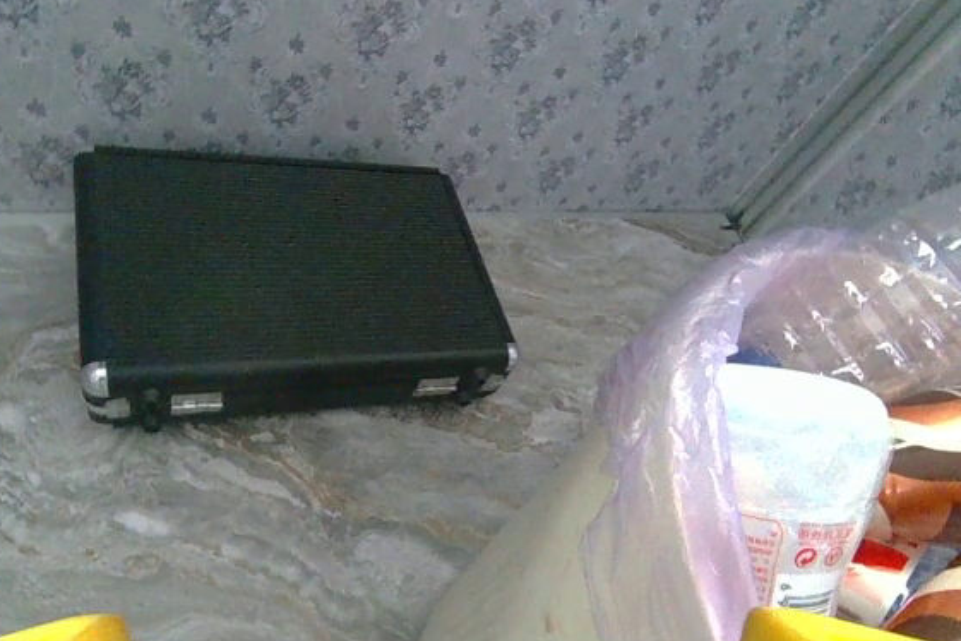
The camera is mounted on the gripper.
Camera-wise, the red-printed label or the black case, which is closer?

red-printed label

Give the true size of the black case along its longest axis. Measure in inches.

11.5

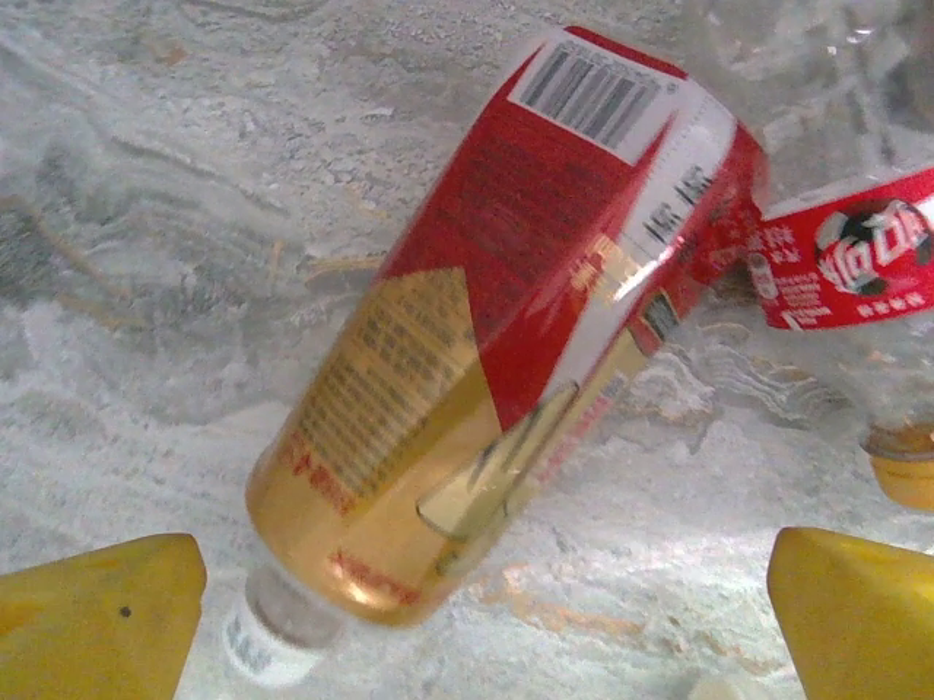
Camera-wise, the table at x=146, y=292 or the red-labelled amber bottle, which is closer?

red-labelled amber bottle

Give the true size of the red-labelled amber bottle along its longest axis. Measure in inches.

7.1

